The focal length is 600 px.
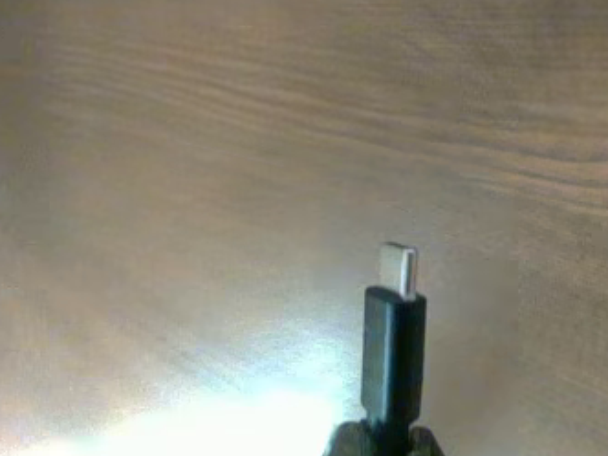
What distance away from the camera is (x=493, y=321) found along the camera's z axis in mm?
223

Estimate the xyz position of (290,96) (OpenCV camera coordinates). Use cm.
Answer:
(-0.6, -6.7, 31.0)

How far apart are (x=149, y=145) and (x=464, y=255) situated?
0.883ft

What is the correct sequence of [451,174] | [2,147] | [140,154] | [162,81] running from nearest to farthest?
[451,174], [162,81], [140,154], [2,147]

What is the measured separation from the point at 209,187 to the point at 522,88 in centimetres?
21.5

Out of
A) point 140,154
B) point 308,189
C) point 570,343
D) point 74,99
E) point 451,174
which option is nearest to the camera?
point 570,343

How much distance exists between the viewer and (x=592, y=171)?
189 mm

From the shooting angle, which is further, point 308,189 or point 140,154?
point 140,154

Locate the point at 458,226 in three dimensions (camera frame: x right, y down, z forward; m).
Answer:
(0.062, -0.001, 0.233)

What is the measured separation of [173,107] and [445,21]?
218 millimetres

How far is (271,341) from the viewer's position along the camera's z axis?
13.15 inches

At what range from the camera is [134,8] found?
43.5 cm

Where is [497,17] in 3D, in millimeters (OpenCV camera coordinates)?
(72, -79, 215)

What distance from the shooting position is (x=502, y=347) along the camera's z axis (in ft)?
0.722

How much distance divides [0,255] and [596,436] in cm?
67.3

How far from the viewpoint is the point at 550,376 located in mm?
205

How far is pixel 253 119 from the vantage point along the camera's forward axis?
1.099 ft

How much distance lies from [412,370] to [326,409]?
22.5 centimetres

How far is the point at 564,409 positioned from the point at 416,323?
145 millimetres

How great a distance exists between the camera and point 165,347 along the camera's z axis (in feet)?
1.406

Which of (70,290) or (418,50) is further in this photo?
(70,290)

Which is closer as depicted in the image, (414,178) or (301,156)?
(414,178)

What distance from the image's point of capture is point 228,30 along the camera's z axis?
1.148 feet
